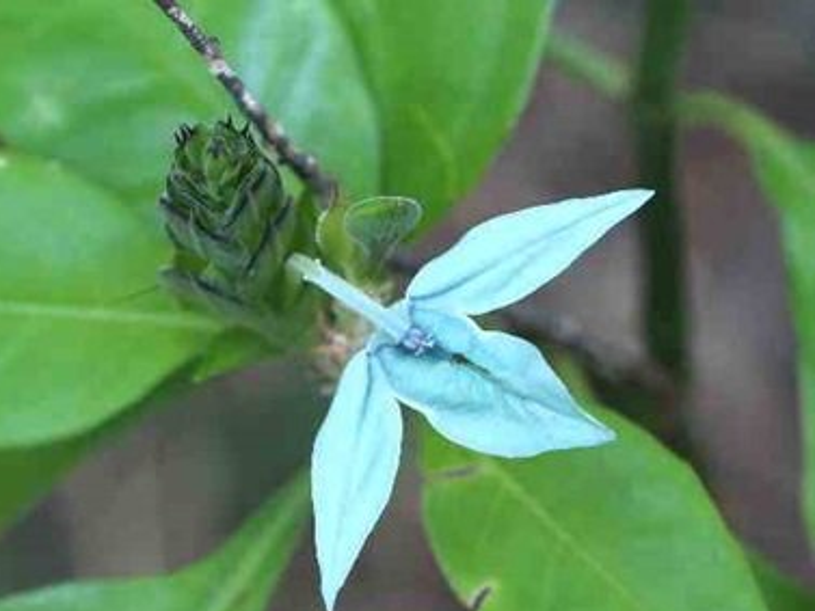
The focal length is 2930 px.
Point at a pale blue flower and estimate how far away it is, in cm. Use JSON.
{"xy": [450, 368], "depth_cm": 34.9}
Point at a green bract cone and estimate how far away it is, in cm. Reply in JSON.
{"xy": [232, 227], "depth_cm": 35.0}
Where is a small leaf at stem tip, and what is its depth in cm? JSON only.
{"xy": [381, 225], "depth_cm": 36.2}
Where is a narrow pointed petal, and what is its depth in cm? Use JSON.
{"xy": [353, 469], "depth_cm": 34.3}
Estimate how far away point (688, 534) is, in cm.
36.6
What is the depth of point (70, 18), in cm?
40.5
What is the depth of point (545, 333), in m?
0.443
